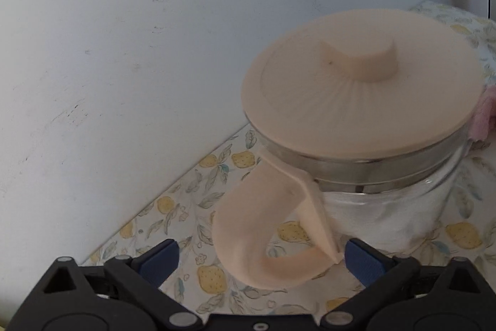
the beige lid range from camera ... 125 millimeters
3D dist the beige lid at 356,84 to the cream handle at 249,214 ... 88 millimeters
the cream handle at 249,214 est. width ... 66 millimeters
